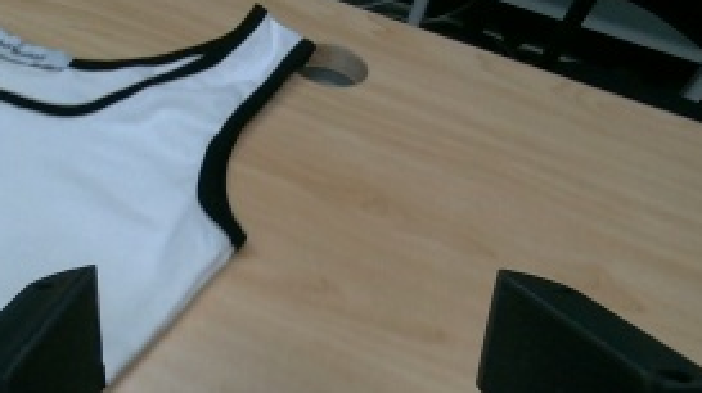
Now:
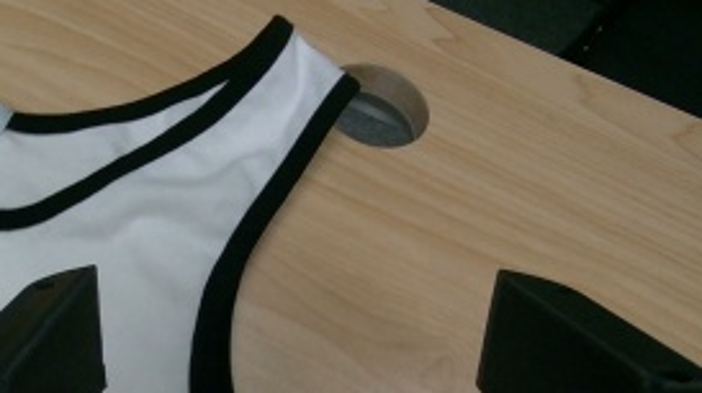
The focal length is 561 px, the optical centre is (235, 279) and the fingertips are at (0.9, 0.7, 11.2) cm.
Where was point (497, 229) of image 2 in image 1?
[421, 133]
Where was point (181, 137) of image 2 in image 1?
[190, 71]
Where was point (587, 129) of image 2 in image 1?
[487, 83]
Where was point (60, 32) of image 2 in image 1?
[104, 19]
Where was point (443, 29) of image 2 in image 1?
[379, 26]
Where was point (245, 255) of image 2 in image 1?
[236, 132]
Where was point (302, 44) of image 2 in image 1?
[274, 23]
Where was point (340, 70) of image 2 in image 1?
[302, 38]
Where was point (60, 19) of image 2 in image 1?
[104, 13]
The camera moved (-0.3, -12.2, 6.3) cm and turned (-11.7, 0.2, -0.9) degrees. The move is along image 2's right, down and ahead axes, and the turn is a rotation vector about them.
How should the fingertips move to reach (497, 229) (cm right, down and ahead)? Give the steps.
Same point in image 1: (421, 133)
Lens distortion: small
Corrected for the turn = (421, 133) rotated by (11.7, -0.2, 0.9) degrees = (437, 5)
Parallax in y = 5 - 229 = -224 px
Pixels from centre = 5 - 279 = -274 px
Depth = (focal length * move down - pixels from centre * move ahead) / parallax = (561 * (-12.2) - (-274) * 6.3) / (-224) = (-6844.2 - (-1726.2)) / (-224) = -5118 / (-224) = 22.8 cm
Right of the camera = (x - centre x) * depth / focal length = (497 - 235) * 22.8 / 561 = 10.6 cm
Down from the camera = (y - centre y) * depth / focal length = (229 - 279) * 22.8 / 561 = -2.0 cm
Offset = (right, down, depth) - fingertips = (10.6, -2.0, 22.8) - (0.9, 0.7, 11.2) = (9.7, -2.7, 11.6) cm
Between the fingers? no
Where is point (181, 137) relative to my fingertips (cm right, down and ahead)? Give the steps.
Same point in image 1: (190, 71)
Lens distortion: small
Corrected for the turn = (190, 71) rotated by (11.7, -0.2, 0.9) degrees = (188, -73)
Parallax in y = -73 - 137 = -210 px
Pixels from centre = -73 - 279 = -352 px
Depth = (focal length * move down - pixels from centre * move ahead) / parallax = (561 * (-12.2) - (-352) * 6.3) / (-210) = (-6844.2 - (-2217.6)) / (-210) = -4626.6 / (-210) = 22.0 cm
Right of the camera = (x - centre x) * depth / focal length = (181 - 235) * 22.0 / 561 = -2.1 cm
Down from the camera = (y - centre y) * depth / focal length = (137 - 279) * 22.0 / 561 = -5.6 cm
Offset = (right, down, depth) - fingertips = (-2.1, -5.6, 22.0) - (0.9, 0.7, 11.2) = (-3.0, -6.3, 10.8) cm
Between the fingers? no
